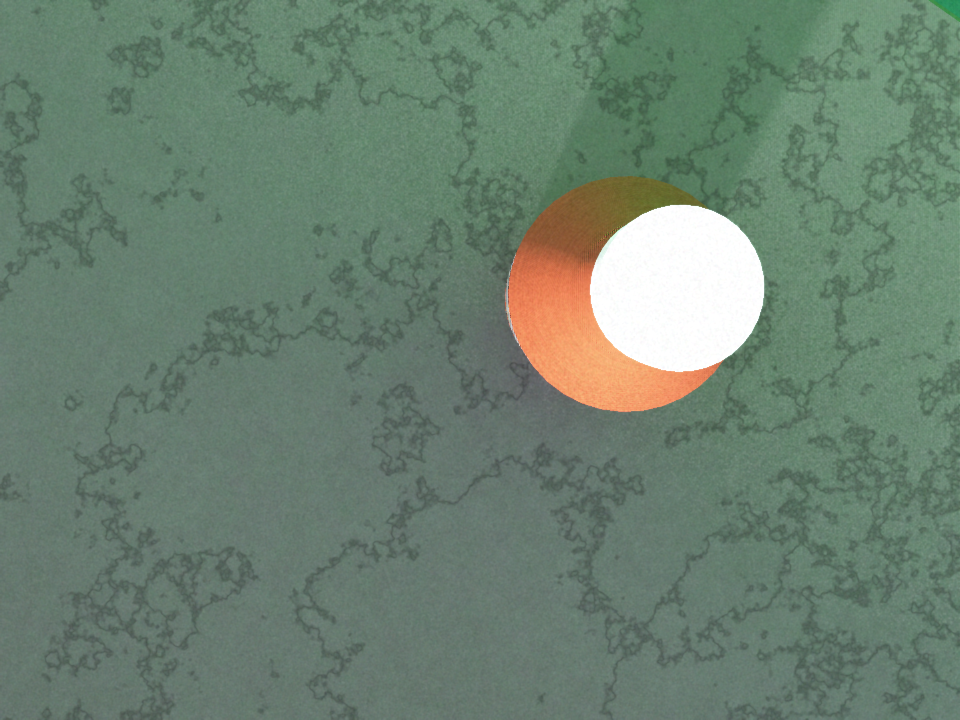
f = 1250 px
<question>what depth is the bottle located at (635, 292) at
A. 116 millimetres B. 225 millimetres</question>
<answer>B.</answer>
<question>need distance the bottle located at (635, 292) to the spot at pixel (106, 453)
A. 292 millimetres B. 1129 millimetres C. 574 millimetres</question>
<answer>A.</answer>
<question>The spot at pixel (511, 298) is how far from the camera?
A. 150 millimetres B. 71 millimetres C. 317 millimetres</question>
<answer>C.</answer>
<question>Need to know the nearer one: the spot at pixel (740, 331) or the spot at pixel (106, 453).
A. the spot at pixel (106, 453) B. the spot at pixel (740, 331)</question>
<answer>B.</answer>
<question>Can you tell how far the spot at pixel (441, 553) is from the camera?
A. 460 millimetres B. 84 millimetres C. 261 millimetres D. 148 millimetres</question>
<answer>A.</answer>
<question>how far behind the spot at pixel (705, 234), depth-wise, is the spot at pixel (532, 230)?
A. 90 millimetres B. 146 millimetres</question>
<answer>A.</answer>
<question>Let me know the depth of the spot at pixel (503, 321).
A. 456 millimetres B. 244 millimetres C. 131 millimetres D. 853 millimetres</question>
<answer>A.</answer>
